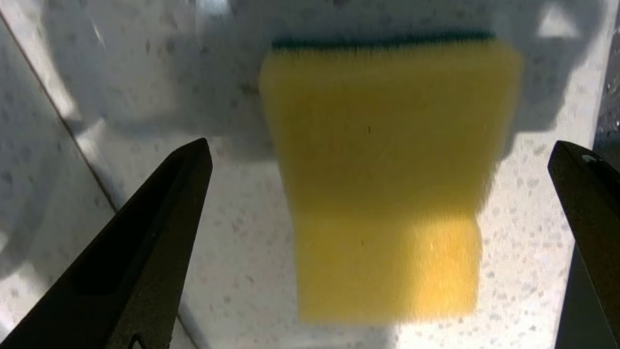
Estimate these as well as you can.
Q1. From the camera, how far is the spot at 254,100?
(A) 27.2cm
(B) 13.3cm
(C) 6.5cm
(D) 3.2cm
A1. B

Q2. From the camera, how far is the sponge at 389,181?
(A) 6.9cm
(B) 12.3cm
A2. B

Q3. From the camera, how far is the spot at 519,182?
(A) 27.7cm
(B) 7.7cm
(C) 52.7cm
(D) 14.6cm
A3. D

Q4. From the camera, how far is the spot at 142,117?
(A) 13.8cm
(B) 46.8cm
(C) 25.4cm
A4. A

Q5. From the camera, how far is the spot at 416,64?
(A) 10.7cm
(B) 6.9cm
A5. A

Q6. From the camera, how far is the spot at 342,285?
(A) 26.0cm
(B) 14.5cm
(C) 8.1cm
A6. B

